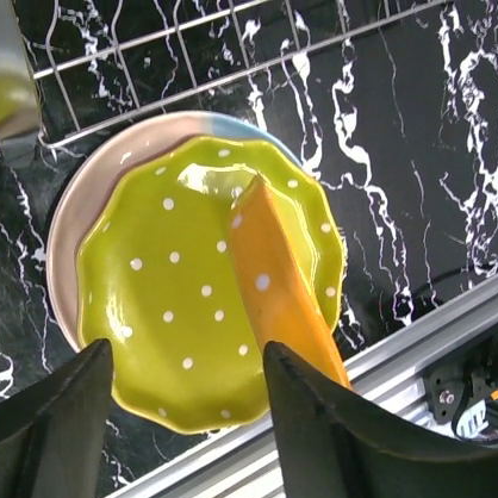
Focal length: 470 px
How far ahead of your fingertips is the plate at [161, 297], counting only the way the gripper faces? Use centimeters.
Approximately 10.7 cm.

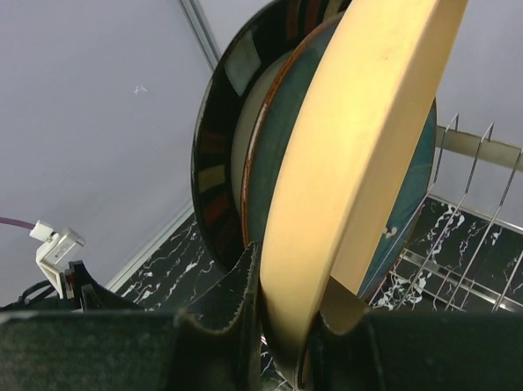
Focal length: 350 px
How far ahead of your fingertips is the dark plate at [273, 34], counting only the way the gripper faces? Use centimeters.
Approximately 12.1 cm.

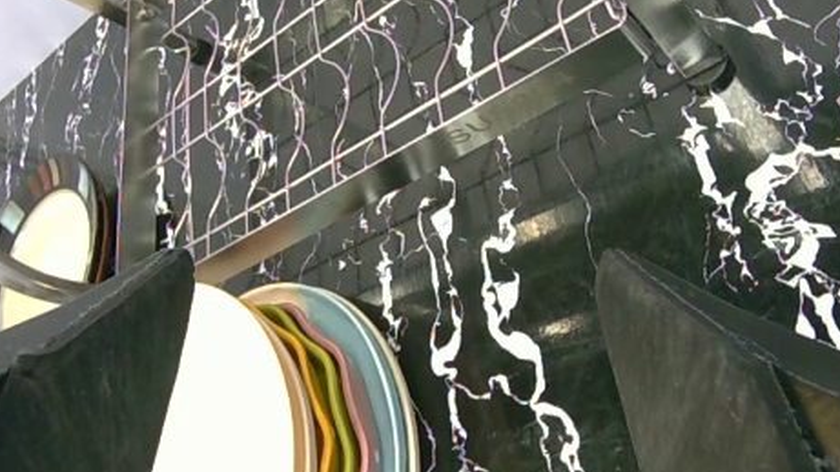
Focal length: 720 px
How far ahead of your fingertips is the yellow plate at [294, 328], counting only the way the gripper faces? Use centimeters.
Approximately 10.2 cm.

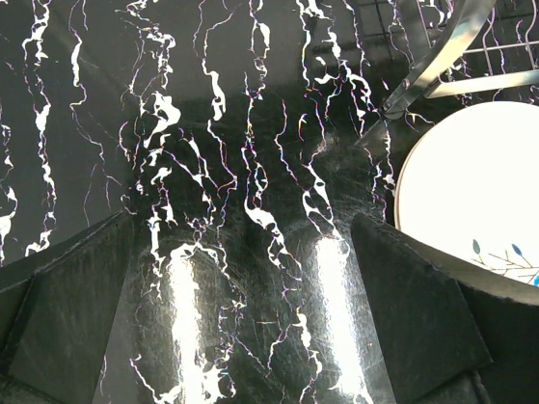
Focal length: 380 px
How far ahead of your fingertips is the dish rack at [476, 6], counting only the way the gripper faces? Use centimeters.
Approximately 13.6 cm.

